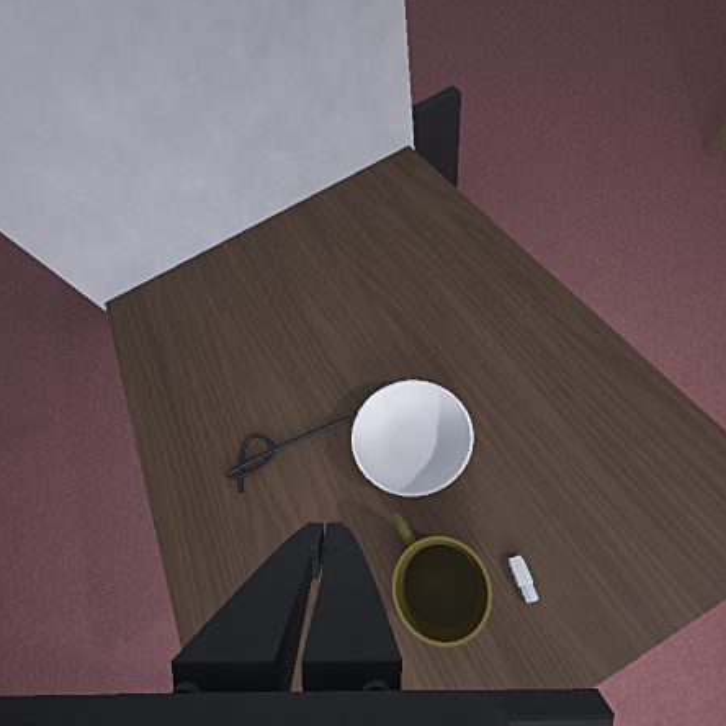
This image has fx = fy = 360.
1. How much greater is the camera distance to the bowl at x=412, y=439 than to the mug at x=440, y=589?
about 0.087 meters
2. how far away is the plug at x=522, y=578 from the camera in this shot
about 0.329 meters
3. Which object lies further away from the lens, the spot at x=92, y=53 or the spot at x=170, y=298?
the spot at x=170, y=298
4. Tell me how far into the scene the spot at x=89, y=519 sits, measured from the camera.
about 1.262 meters
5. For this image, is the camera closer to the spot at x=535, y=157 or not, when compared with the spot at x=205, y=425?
no
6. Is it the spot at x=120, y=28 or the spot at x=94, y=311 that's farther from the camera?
the spot at x=94, y=311
